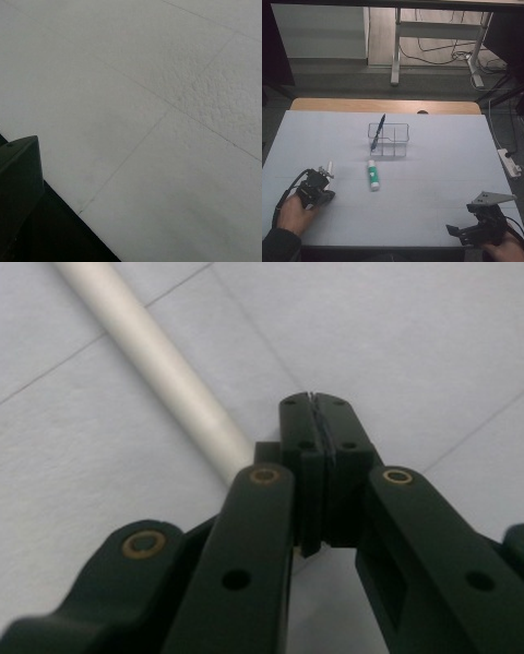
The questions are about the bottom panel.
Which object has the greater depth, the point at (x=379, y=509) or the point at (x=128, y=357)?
The point at (x=128, y=357)
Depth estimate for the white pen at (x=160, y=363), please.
About 4.3 in
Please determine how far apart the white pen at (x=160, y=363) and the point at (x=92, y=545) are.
About 2.2 in
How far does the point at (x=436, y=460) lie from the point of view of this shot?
About 4.2 in
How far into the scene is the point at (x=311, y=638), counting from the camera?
About 4.1 in
